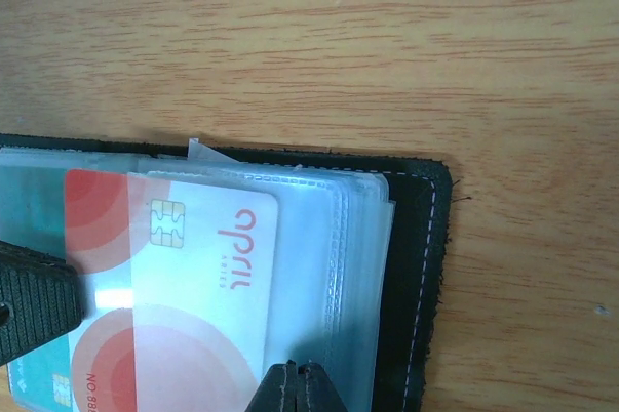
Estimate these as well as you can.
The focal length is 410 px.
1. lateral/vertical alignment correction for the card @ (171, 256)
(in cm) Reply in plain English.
The sideways and vertical offset from the gripper's axis to the card @ (171, 256) is 3.0cm to the left and 2.7cm up.
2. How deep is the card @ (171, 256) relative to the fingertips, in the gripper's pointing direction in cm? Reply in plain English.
Along the gripper's pointing direction, the card @ (171, 256) lies ahead of the fingertips by 1.5cm.
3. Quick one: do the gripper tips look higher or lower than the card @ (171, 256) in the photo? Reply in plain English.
The gripper tips are lower in the photo.
